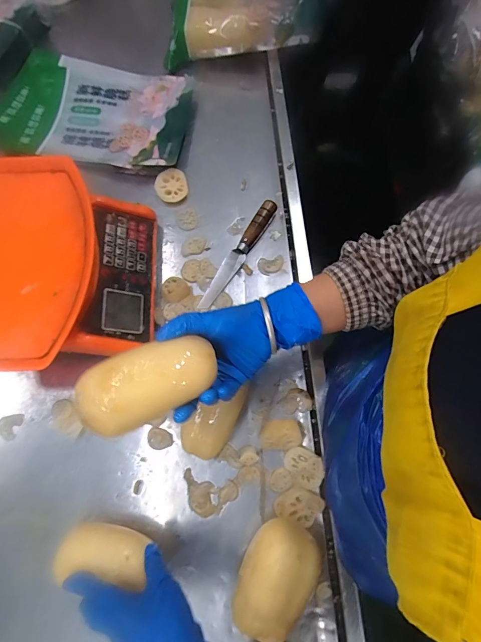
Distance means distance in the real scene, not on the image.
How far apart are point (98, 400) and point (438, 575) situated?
10.54 inches

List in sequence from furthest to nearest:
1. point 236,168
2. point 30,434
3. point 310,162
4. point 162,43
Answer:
point 310,162, point 162,43, point 236,168, point 30,434

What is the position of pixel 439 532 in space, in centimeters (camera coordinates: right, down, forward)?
(10.4, 11.1, 18.0)

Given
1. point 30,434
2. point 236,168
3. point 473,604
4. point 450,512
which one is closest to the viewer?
point 473,604

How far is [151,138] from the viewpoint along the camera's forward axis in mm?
598

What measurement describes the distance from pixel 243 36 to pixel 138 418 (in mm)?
683

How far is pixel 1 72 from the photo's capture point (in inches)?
25.54

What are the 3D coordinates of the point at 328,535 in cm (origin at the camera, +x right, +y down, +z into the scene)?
(11.5, 28.0, 45.2)

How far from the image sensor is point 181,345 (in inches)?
13.16

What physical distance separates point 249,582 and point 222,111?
2.386 ft

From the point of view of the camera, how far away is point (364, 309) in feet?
1.174

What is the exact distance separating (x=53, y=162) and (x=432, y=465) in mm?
548

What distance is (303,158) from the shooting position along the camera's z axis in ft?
3.368

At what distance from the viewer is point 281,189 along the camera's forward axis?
1.902 feet

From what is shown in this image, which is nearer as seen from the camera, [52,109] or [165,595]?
[165,595]

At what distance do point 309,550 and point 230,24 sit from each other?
2.680 ft

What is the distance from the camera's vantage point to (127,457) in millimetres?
481

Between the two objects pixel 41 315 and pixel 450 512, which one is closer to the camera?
pixel 450 512

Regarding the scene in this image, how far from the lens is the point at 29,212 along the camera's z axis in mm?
452

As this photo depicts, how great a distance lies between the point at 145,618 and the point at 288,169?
2.006ft

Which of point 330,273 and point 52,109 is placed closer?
point 330,273

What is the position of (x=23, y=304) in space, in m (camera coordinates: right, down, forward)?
(-0.263, -0.020, 0.419)

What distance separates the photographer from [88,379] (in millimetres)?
316
